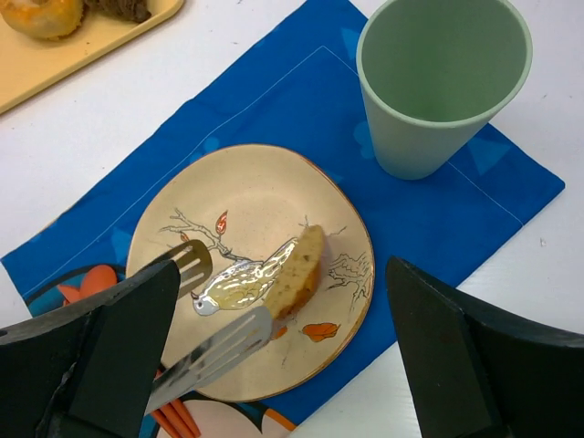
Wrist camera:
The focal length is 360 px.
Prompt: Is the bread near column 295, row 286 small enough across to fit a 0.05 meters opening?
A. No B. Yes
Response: B

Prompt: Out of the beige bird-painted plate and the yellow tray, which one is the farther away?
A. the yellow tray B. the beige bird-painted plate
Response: A

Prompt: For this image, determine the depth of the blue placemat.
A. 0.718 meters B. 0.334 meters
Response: B

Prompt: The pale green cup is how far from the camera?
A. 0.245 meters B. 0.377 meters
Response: A

